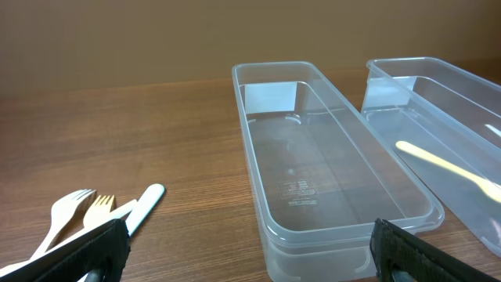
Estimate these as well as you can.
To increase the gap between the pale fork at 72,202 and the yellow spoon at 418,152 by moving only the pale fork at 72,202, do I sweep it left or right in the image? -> left
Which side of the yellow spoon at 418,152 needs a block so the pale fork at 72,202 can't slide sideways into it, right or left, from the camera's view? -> left
